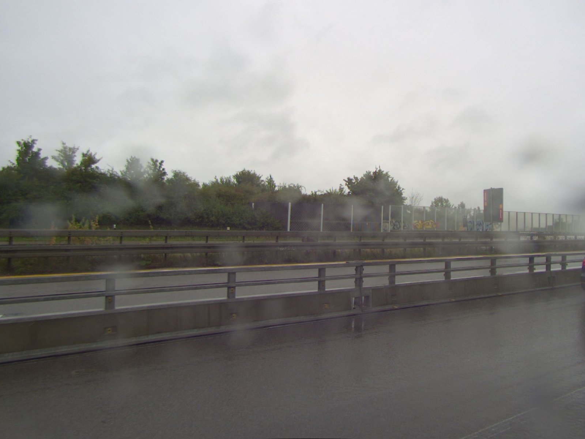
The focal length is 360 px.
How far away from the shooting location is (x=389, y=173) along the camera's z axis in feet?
160

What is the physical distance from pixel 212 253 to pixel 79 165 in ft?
94.0

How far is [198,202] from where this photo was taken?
3814 centimetres

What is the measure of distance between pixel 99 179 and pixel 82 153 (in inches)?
117

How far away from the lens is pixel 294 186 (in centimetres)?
4622

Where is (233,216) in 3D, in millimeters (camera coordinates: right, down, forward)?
(-6234, -288, 38792)

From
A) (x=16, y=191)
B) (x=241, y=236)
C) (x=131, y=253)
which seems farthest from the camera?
(x=16, y=191)

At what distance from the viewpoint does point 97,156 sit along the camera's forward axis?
3469 centimetres

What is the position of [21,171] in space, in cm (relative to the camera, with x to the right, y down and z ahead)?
(-2359, -398, 3262)

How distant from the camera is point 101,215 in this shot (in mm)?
33426

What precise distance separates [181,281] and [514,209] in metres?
60.5

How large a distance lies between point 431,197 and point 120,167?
5605cm

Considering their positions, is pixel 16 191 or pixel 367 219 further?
pixel 367 219

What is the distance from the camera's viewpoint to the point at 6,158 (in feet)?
106

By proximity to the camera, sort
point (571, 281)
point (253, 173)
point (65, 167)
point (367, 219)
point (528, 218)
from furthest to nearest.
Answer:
point (528, 218), point (253, 173), point (367, 219), point (65, 167), point (571, 281)

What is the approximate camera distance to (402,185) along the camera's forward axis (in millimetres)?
53608

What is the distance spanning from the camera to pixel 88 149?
117 ft

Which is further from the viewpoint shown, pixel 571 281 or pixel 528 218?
pixel 528 218

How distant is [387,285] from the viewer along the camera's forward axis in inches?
251

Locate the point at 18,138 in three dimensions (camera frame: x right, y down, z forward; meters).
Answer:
(-23.65, -6.69, 32.36)

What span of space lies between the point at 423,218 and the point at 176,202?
30.7 metres

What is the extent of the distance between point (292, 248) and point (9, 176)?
2954cm
